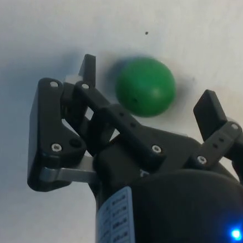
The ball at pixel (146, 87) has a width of 4 centimeters.
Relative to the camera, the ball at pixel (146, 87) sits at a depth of 23 centimeters.
